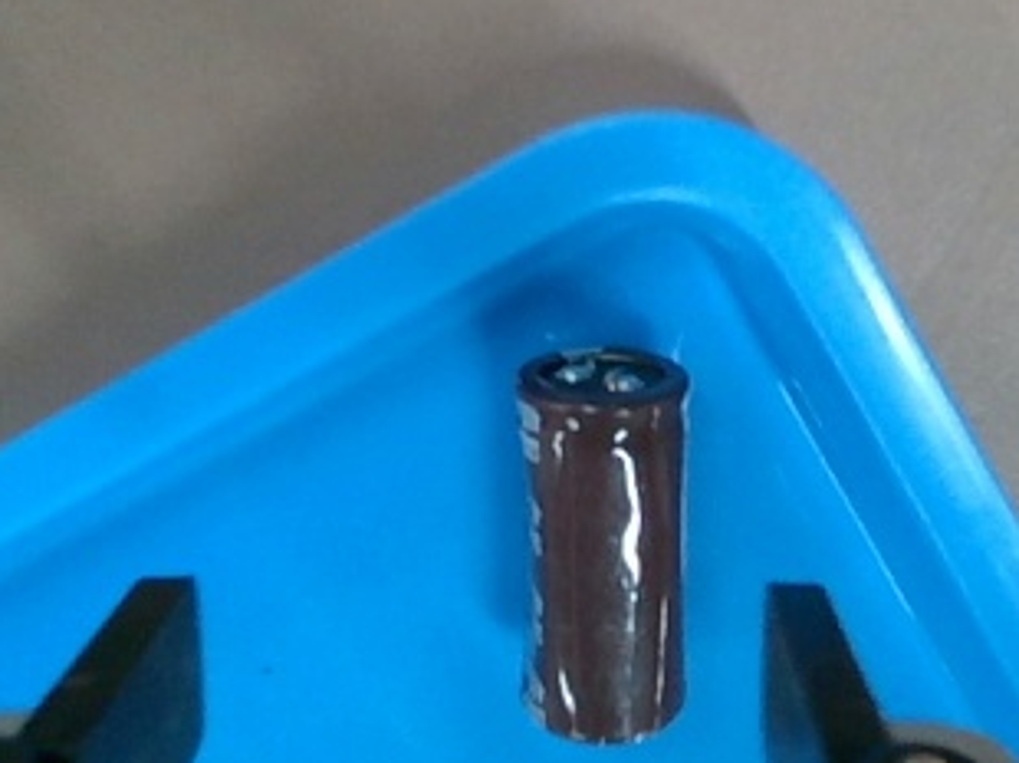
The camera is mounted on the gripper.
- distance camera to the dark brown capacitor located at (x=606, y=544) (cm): 21.0
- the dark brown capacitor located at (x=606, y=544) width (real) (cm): 2.5
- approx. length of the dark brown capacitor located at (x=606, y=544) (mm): 67
